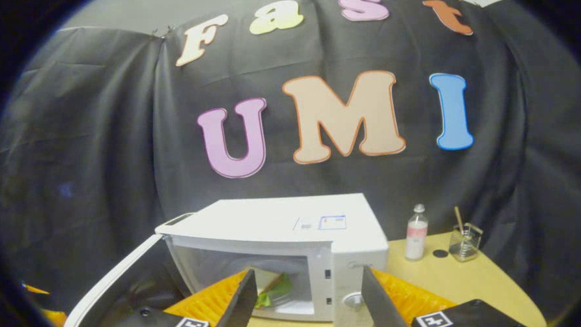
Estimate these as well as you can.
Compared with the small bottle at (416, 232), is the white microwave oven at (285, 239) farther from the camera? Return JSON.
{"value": false}
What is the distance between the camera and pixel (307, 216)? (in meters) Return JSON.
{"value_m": 0.387}
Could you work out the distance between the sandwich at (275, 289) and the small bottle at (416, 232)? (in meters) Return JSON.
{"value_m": 0.423}
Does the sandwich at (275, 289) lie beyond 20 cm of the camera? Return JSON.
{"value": true}
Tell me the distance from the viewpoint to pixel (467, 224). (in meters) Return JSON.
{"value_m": 0.443}
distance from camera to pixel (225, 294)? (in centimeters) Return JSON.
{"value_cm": 9.8}
